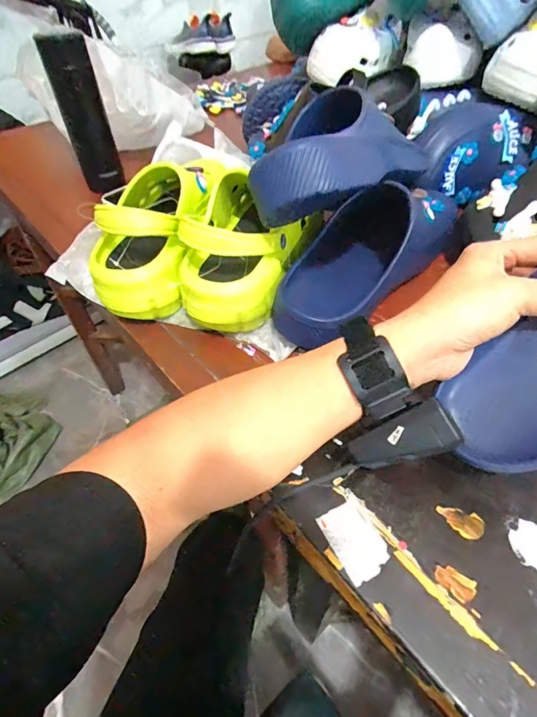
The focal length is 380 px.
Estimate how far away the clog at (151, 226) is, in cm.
42.7
